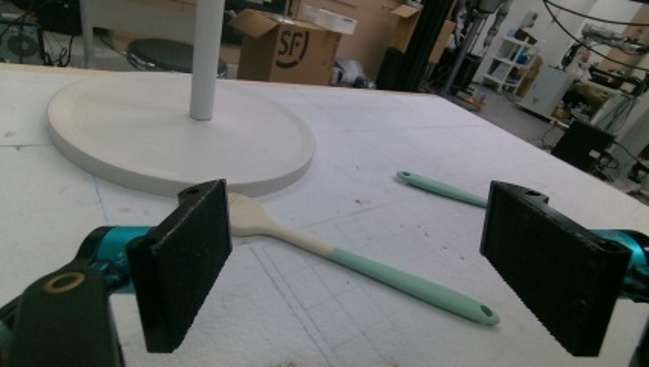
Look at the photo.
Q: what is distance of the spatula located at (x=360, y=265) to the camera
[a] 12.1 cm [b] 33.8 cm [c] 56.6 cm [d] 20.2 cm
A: [d]
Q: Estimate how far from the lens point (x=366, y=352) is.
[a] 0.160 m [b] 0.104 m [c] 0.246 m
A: [a]
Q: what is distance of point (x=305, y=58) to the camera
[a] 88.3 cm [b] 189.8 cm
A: [b]
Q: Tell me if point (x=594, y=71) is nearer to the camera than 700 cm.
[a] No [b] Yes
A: [b]
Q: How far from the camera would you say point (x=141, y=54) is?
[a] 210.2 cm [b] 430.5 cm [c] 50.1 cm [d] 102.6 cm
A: [d]
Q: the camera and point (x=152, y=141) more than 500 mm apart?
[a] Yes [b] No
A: [b]
